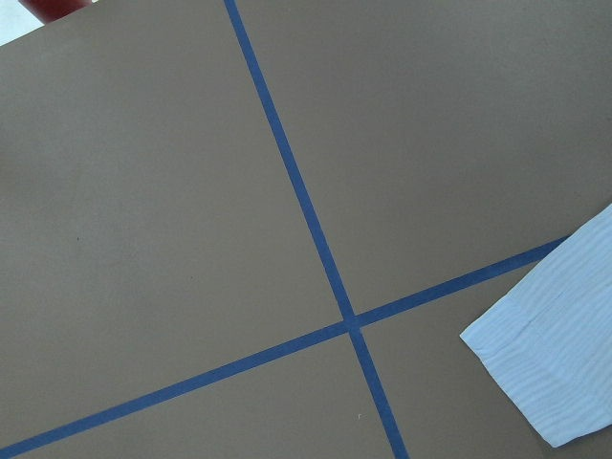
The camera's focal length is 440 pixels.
Can you tell how far the tape crossing at pixel column 348, row 319 is from the camera (cm)?
36.2 centimetres.
Can you tell how far the spot at column 357, row 419 is from the camera (cm)?
34.6 centimetres.
Can you tell how far the spot at column 598, row 196 is from the camera (cm)?
35.2 centimetres.
Can you tell how far the spot at column 274, row 329 is from the camera (cm)?
37.0 centimetres.
Can you tell how far the spot at column 236, row 61 is from the camera (cm)?
42.5 centimetres.
